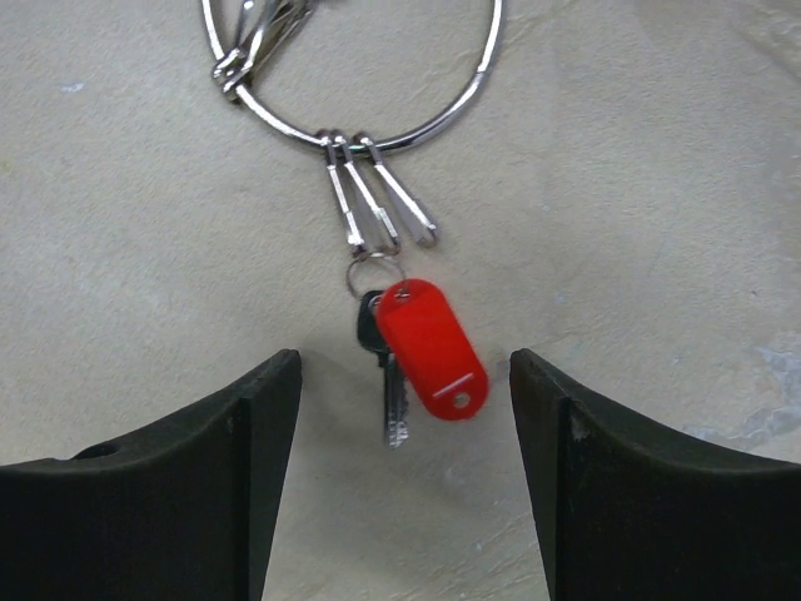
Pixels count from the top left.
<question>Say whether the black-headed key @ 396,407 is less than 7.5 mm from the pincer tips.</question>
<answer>Nope</answer>
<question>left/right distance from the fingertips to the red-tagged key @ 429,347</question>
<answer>Close to 8 mm to the right.</answer>
